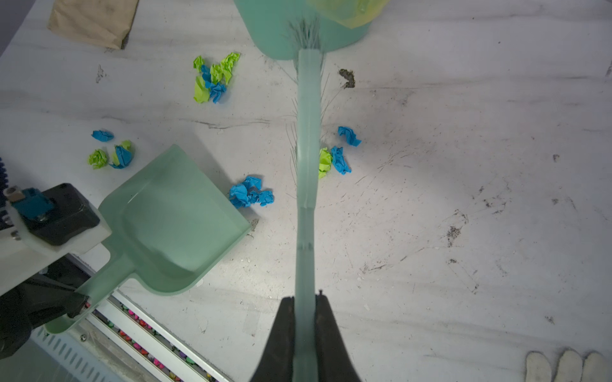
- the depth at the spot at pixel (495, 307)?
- 0.286 m
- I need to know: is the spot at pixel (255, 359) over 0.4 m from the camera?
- no
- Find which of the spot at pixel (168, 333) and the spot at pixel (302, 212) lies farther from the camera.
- the spot at pixel (168, 333)
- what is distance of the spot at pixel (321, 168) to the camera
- 0.297 m
